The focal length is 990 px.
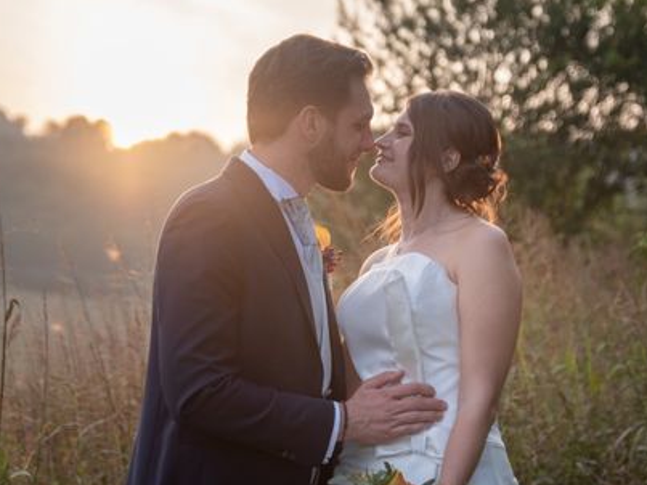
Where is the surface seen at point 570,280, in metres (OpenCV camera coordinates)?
(1.85, 0.28, 7.46)

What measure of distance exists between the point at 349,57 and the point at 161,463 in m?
1.19

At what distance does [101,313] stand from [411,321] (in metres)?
3.29

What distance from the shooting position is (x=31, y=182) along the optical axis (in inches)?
776

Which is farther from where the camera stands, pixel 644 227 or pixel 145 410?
pixel 644 227

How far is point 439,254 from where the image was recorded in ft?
9.49

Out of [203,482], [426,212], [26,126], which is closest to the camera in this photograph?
[203,482]

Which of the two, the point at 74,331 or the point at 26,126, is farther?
the point at 26,126

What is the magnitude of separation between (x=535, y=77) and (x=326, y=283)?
12.4 metres

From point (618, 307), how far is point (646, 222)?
8252 millimetres

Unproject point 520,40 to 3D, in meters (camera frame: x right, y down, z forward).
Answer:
(2.97, -3.03, 14.79)

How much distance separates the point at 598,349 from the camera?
19.4 feet

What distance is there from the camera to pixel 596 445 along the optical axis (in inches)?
191

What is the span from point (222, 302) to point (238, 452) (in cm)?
39

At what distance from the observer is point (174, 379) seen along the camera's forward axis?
2.40m

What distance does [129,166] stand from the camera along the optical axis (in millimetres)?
15780

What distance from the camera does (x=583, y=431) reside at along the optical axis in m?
4.94

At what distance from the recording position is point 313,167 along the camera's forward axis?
2.77 metres

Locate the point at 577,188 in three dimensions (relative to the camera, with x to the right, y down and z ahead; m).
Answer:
(3.85, -0.82, 15.08)

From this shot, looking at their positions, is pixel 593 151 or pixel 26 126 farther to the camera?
pixel 26 126

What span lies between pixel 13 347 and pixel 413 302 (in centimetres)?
293

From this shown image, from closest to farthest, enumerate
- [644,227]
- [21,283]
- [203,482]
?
[203,482], [21,283], [644,227]

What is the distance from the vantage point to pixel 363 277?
3086mm
